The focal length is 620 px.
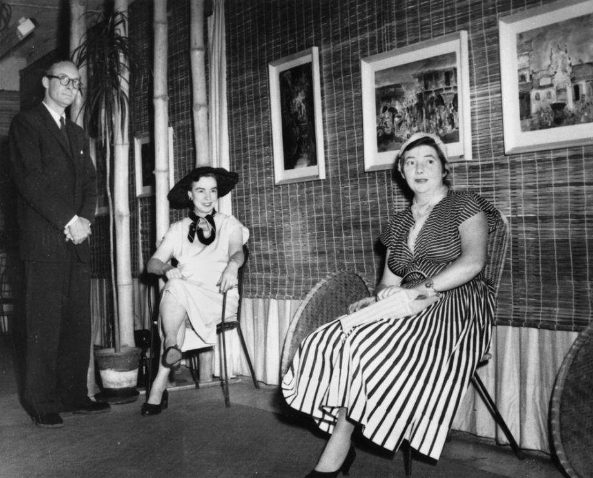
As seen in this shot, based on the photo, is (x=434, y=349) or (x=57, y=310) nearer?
(x=434, y=349)

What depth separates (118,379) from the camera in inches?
147

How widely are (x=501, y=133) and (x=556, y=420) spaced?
4.17 feet

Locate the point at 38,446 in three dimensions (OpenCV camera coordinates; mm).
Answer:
(-1189, 957, 2881)

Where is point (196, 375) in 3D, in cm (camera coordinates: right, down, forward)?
(-69, 94, 430)

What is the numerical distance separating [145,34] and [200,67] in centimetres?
118

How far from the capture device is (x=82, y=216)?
11.5ft

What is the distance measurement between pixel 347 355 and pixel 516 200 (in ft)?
3.48

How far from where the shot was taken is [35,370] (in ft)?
10.6

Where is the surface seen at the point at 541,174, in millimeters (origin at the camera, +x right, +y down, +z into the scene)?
(1011, -267, 2572)

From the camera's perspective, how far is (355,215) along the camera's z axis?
338 centimetres

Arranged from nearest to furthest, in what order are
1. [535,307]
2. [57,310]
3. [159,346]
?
[535,307], [57,310], [159,346]

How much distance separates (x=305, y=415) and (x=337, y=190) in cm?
122

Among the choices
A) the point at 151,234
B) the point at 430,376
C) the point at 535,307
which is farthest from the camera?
the point at 151,234

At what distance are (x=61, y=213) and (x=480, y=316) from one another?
221 centimetres

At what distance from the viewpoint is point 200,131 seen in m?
4.02

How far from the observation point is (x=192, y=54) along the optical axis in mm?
4066

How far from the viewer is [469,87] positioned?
2797mm

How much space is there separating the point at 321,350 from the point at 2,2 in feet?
14.5

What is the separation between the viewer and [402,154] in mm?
2686

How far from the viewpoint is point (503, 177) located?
2.71 meters

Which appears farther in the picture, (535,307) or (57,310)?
(57,310)

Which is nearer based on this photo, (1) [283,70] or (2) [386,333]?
(2) [386,333]
